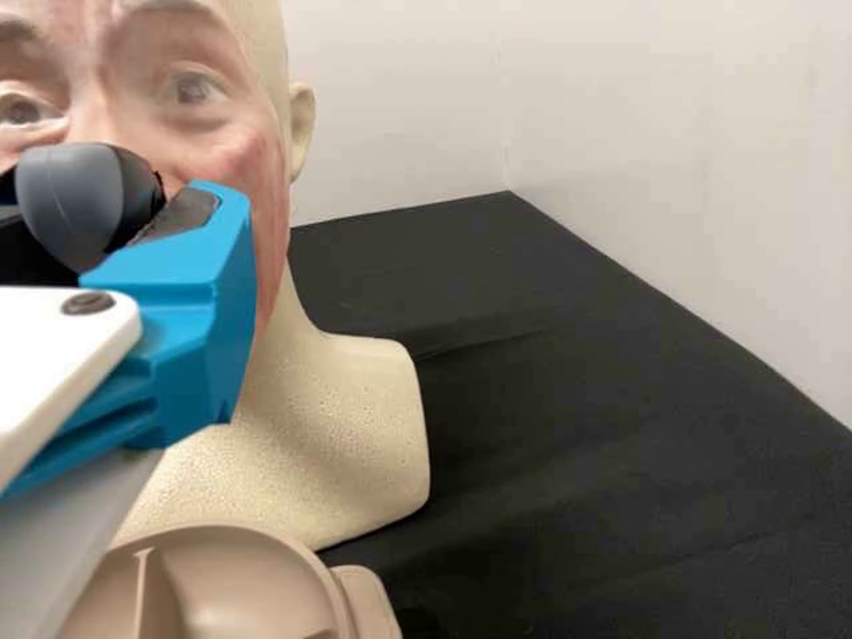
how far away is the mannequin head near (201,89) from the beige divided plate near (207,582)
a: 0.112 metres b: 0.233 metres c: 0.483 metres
b: 0.233 metres
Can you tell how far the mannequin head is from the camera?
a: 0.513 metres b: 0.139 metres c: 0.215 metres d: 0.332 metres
c: 0.215 metres
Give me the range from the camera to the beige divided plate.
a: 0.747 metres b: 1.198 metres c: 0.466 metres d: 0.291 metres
d: 0.291 metres
